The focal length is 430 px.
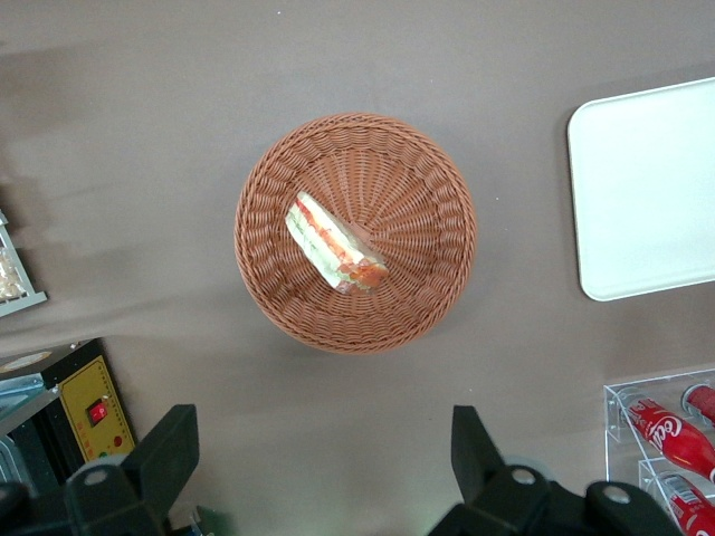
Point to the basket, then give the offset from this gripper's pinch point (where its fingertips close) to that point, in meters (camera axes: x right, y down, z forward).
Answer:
[264, 264], offset (-0.111, -0.065, 0.391)

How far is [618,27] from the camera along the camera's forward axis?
1.738ft

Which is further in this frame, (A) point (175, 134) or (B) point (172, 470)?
(A) point (175, 134)

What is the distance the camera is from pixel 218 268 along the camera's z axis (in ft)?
1.93

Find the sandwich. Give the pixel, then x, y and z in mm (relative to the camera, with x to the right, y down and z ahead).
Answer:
[334,243], at (-28, -33, 474)

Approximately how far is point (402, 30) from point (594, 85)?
252 millimetres

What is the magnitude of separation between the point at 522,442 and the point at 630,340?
8.56 inches

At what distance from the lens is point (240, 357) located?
0.62m

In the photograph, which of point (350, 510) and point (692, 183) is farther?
point (350, 510)

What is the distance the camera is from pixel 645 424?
21.78 inches

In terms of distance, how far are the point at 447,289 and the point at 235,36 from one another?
0.41m

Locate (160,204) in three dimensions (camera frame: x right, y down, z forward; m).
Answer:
(-0.264, -0.091, 0.568)

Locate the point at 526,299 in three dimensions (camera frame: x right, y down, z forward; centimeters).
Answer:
(23.2, 3.6, 60.3)

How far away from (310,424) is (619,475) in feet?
1.58

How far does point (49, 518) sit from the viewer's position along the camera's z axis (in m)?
0.10

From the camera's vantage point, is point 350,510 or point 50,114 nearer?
point 50,114

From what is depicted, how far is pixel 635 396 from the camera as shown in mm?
618

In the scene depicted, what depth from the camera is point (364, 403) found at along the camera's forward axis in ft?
2.08

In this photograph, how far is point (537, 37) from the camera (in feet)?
1.74

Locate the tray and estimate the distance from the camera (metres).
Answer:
(654, 190), 0.570 metres
